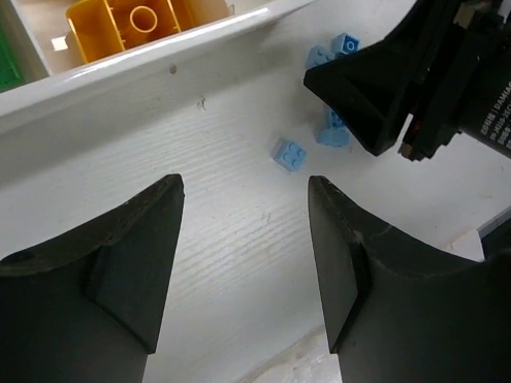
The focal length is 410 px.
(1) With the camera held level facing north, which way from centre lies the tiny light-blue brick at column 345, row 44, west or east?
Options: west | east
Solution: east
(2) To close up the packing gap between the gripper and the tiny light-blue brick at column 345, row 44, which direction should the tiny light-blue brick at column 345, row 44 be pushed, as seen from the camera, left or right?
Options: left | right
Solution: left
